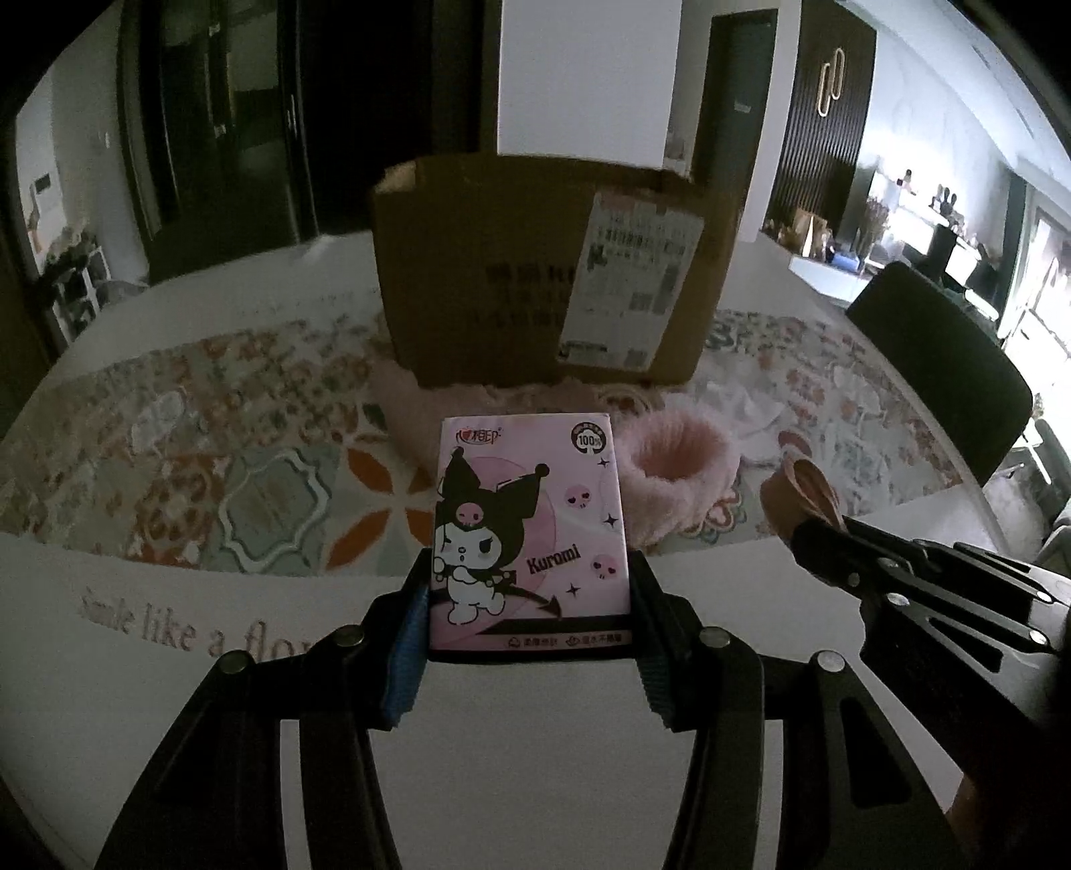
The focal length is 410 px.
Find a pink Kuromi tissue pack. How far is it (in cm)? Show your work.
Location: (529, 529)
Endpoints: (433, 539), (624, 535)
Apparent span = sqrt((624 - 433)**2 + (539 - 535)**2) = 191 px
Real span ~ 5.0 cm
Distance = focal length * real span / apparent span = 410 * 5.0 / 191 = 10.7 cm
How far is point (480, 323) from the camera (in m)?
0.263
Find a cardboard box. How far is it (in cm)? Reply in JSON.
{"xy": [549, 268], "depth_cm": 23.6}
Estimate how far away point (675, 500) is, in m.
0.184
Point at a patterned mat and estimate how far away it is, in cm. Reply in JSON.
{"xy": [255, 456], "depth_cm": 25.3}
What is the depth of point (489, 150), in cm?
110.2
